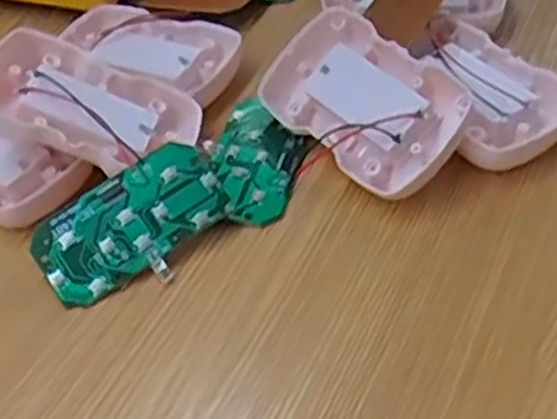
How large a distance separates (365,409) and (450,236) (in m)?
0.08

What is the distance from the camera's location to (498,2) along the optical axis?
38.9 cm

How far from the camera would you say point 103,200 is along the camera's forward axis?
0.30m

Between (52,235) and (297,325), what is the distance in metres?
0.10

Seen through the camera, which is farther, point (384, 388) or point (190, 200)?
point (190, 200)

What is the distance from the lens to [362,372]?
0.862 ft

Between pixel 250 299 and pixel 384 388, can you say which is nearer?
pixel 384 388

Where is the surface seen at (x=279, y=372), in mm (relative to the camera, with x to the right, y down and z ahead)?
(0, 55, 264)

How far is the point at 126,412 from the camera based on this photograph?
0.26m

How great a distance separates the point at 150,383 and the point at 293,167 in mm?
115

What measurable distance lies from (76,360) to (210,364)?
0.05m

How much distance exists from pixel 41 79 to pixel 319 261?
135 mm

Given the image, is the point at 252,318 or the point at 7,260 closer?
the point at 252,318

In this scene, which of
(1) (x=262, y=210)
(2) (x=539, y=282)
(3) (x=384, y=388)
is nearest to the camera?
(3) (x=384, y=388)

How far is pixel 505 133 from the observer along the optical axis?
327 mm

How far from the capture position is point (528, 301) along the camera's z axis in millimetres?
280

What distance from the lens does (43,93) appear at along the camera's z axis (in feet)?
1.04

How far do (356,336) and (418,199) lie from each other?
0.07m

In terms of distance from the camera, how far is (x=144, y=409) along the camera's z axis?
0.845 ft

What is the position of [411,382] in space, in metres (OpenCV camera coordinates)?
(0.044, 0.057, 0.259)

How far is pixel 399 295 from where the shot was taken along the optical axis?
0.935ft

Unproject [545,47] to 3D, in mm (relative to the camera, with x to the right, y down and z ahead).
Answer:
(130, -78, 390)

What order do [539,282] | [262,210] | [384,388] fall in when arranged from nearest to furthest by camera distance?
[384,388], [539,282], [262,210]
